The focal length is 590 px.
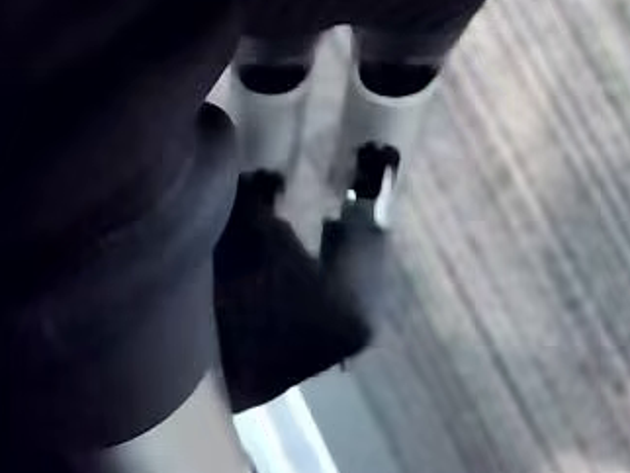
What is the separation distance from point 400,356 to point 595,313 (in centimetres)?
11.7

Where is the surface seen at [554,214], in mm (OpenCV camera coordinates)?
(141, -14, 386)

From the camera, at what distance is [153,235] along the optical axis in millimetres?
65

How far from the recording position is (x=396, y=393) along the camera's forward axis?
40.7cm

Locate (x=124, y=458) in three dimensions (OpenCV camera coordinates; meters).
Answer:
(-0.026, 0.030, 0.078)

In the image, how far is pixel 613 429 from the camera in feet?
1.321

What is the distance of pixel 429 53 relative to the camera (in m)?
0.124

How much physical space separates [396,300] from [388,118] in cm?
26.0

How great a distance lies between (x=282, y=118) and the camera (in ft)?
0.506

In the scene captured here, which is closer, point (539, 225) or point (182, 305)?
point (182, 305)

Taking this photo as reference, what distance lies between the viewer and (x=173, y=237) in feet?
0.218

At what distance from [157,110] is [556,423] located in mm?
403

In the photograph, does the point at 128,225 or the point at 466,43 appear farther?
the point at 466,43

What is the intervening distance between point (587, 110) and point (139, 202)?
36.8cm

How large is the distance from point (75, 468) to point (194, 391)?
1.9 centimetres

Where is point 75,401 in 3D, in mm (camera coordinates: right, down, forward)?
(-28, 19, 66)

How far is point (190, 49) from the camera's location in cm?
5.9

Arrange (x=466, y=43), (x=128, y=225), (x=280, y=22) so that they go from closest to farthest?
(x=128, y=225) < (x=280, y=22) < (x=466, y=43)

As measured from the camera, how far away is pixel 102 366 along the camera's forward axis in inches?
2.61

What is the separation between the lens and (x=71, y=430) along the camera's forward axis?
0.222 ft

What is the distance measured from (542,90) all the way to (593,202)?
0.073 meters

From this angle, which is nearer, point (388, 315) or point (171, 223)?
point (171, 223)

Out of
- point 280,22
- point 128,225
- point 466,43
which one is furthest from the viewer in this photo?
point 466,43
